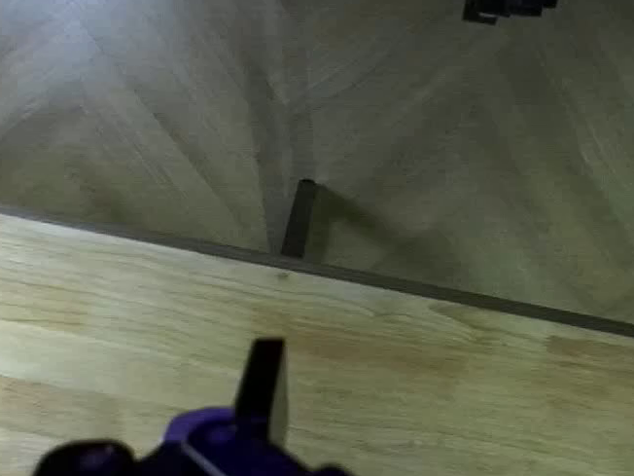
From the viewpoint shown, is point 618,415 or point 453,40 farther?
point 453,40

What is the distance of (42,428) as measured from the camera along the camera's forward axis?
603mm

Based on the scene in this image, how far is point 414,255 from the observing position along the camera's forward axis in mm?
1425

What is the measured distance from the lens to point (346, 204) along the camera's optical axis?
4.598 ft

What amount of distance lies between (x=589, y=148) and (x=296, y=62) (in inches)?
22.70

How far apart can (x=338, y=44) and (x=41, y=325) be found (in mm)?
892

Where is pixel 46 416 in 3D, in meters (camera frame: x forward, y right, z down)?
(0.599, -0.226, 0.149)

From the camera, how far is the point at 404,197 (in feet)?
4.570

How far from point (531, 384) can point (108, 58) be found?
104.7 centimetres

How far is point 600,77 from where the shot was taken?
1.310 metres

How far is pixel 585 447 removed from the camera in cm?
59.5

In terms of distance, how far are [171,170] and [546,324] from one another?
38.28 inches

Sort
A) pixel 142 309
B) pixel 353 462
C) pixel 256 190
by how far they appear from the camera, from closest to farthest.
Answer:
1. pixel 142 309
2. pixel 353 462
3. pixel 256 190

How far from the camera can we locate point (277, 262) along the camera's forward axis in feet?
1.873

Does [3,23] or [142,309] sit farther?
[3,23]

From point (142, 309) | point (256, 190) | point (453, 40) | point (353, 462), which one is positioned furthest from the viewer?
point (256, 190)

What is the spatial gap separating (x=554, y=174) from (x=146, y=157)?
30.93 inches

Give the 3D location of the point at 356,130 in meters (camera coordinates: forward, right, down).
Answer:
(1.361, 0.076, -0.201)

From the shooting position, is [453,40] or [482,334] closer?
[482,334]

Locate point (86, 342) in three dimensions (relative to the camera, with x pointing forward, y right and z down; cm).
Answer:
(57.6, -18.5, 8.4)

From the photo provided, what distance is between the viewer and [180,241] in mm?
568

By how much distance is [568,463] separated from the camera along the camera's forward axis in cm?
60.0

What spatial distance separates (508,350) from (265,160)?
0.883 metres
